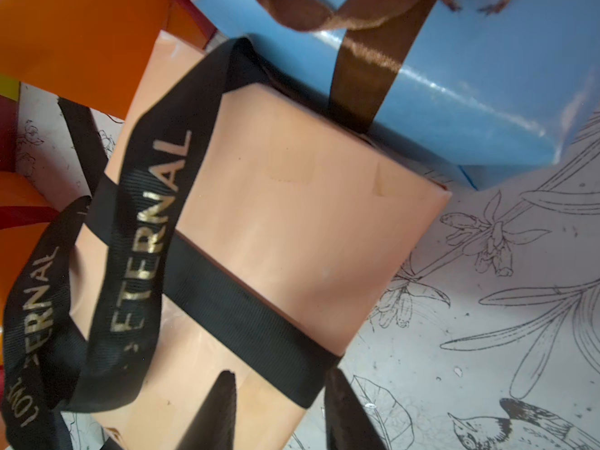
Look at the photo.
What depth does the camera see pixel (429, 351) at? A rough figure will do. 17 centimeters
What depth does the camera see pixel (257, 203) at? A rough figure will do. 12 centimeters
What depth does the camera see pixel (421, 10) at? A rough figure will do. 9 centimeters
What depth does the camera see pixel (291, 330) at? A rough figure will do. 12 centimeters
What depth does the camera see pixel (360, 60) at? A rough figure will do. 10 centimeters
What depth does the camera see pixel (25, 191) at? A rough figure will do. 22 centimeters
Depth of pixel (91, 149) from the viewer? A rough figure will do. 22 centimeters
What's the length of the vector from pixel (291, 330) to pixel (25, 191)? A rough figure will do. 24 centimeters
